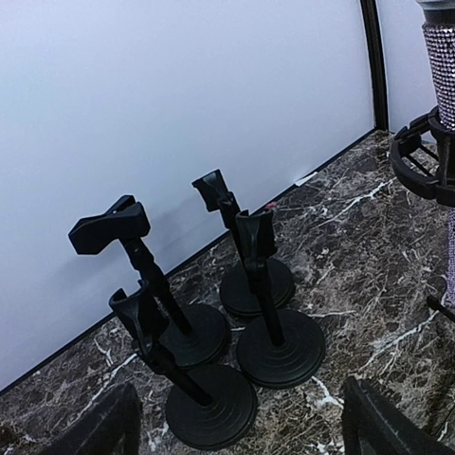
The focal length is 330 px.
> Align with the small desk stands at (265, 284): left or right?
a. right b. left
a
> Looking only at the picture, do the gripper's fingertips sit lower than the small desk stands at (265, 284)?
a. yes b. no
a
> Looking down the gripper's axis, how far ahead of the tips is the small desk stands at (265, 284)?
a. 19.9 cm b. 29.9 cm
a
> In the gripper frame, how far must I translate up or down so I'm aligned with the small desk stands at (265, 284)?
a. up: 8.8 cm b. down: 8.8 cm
b
